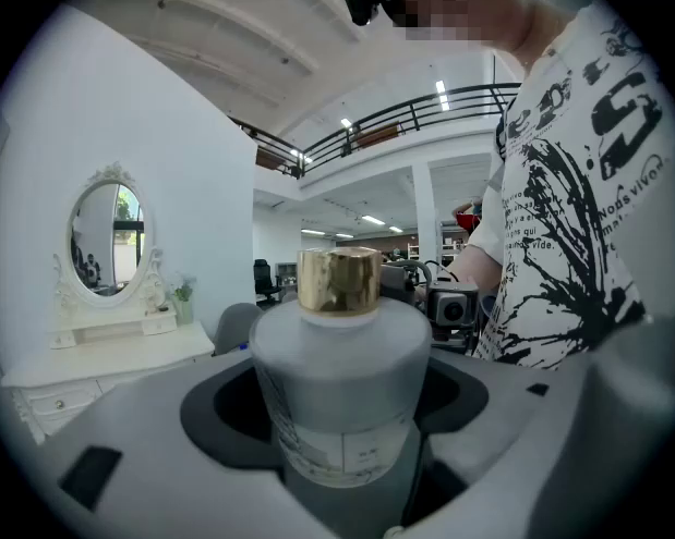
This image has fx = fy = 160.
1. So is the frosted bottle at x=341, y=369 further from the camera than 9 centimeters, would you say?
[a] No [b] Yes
[a] No
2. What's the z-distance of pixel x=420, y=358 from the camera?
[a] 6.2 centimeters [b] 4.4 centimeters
[a] 6.2 centimeters
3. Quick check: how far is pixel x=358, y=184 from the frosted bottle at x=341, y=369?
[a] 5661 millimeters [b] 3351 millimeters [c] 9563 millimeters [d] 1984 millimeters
[b] 3351 millimeters
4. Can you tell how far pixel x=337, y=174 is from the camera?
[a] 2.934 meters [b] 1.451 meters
[a] 2.934 meters
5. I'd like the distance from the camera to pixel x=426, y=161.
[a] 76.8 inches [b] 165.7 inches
[a] 76.8 inches
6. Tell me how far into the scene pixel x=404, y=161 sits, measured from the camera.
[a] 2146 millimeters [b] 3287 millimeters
[a] 2146 millimeters
